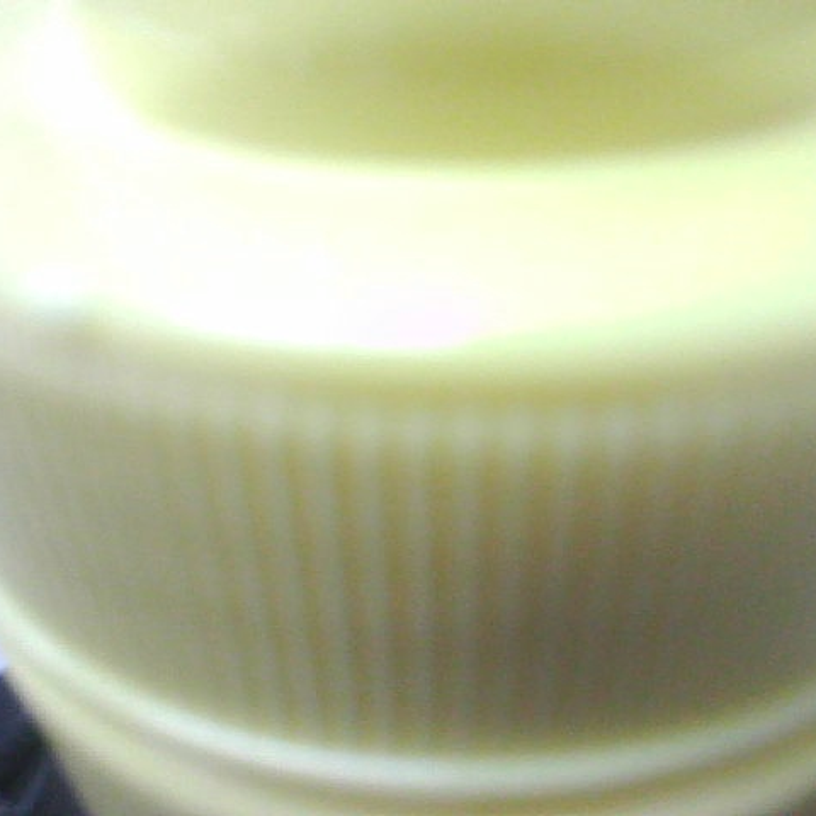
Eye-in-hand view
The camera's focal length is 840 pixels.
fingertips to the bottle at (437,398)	81 mm
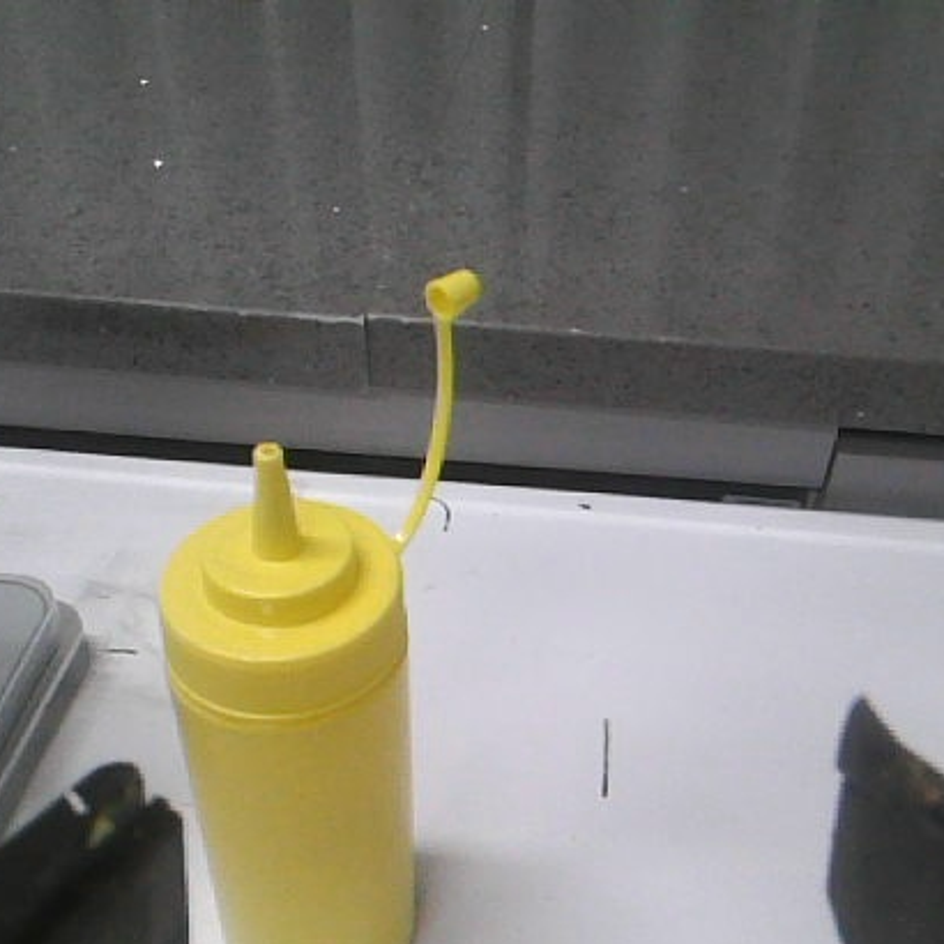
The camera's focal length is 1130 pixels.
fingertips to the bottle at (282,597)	154 mm
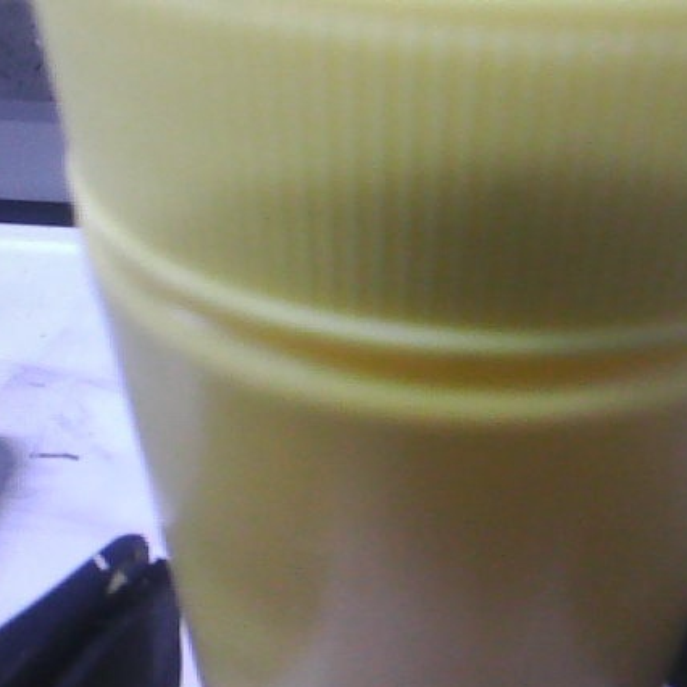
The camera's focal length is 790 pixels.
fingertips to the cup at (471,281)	48 mm
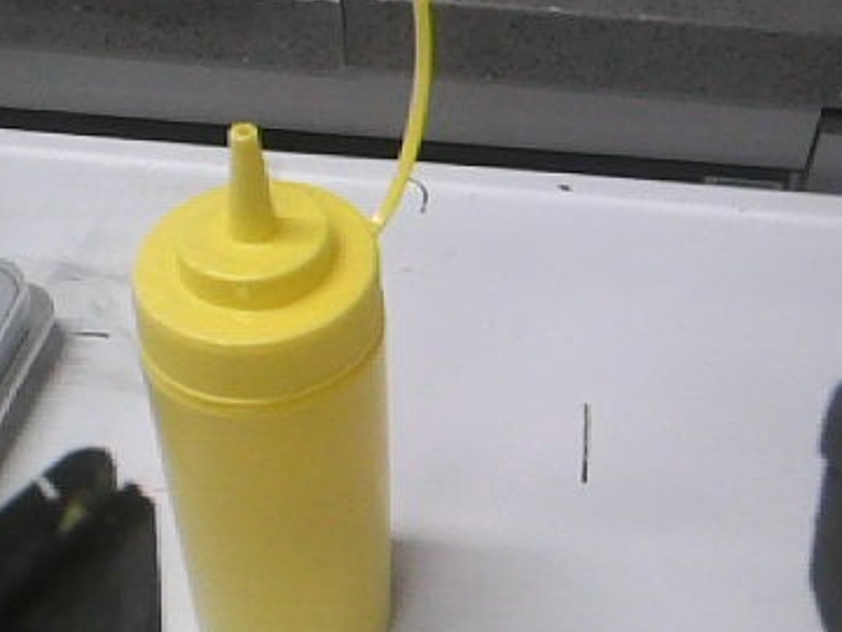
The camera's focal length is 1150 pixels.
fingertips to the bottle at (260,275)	155 mm
